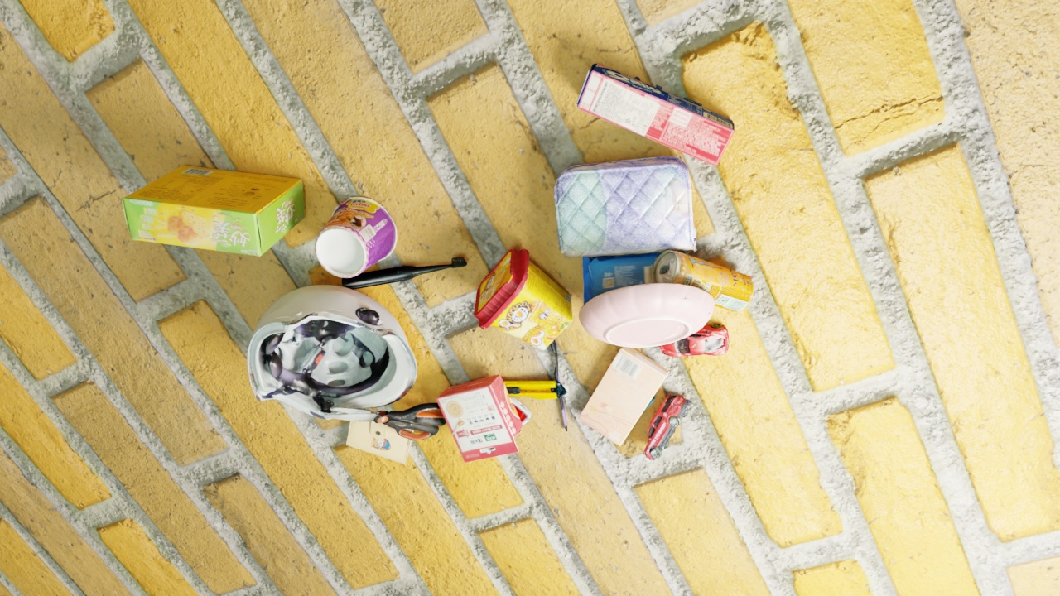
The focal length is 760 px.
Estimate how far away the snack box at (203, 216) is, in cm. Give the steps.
Endpoints: (124, 198), (301, 221)
Actual span ≈ 26.8 cm
Span in pixels = √((301 − 124)² + (221 − 198)²) = 178 px
Depth = focal length × actual span ÷ span in pixels = 760 × 26.8 ÷ 178 = 114.4 cm
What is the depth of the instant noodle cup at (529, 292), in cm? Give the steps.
Endpoints: (488, 273), (556, 339)
Actual span ≈ 14.4 cm
Span in pixels = √((556 − 488)² + (339 − 273)²) = 95 px
Depth = focal length × actual span ÷ span in pixels = 760 × 14.4 ÷ 95 = 115.2 cm
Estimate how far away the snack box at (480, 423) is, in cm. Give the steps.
Endpoints: (466, 382), (500, 455)
Actual span ≈ 13.6 cm
Span in pixels = √((500 − 466)² + (455 − 382)²) = 81 px
Depth = focal length × actual span ÷ span in pixels = 760 × 13.6 ÷ 81 = 127.6 cm
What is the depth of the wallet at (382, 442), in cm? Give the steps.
Endpoints: (348, 429), (408, 449)
Actual span ≈ 11.6 cm
Span in pixels = √((408 − 348)² + (449 − 429)²) = 63 px
Depth = focal length × actual span ÷ span in pixels = 760 × 11.6 ÷ 63 = 139.9 cm
